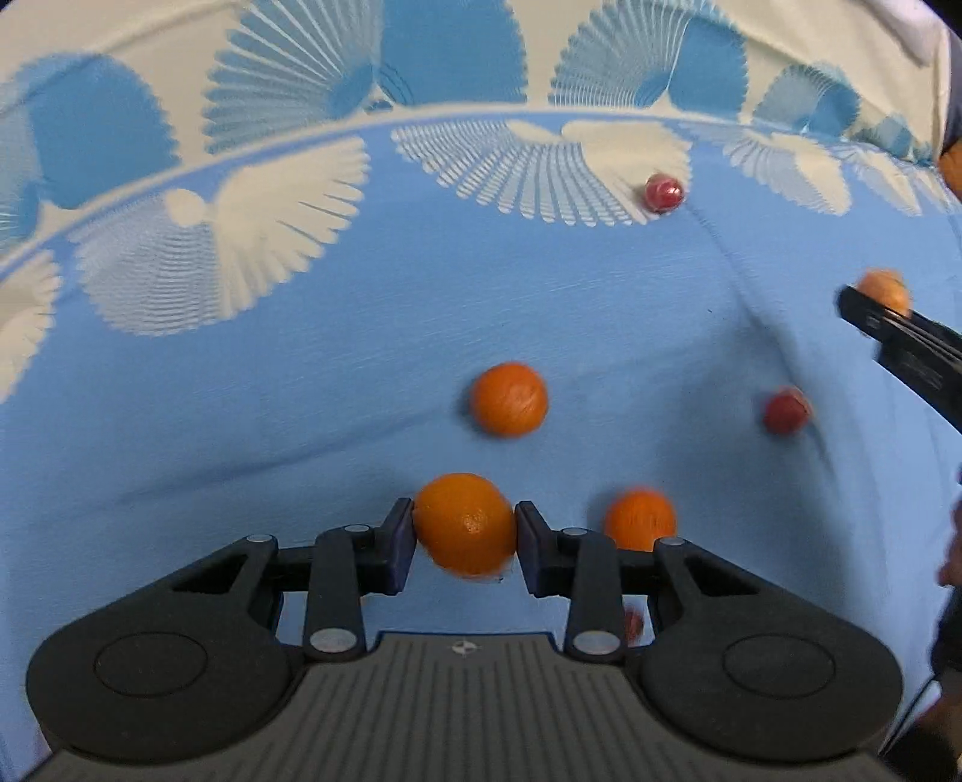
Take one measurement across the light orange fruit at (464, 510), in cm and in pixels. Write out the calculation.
Physical size ≈ 3.3 cm
Endpoints: (464, 473), (464, 577)
Size in pixels = 577 − 473 = 104 px
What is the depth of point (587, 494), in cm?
21.8
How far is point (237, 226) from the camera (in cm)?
28.6
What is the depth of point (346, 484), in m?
0.218
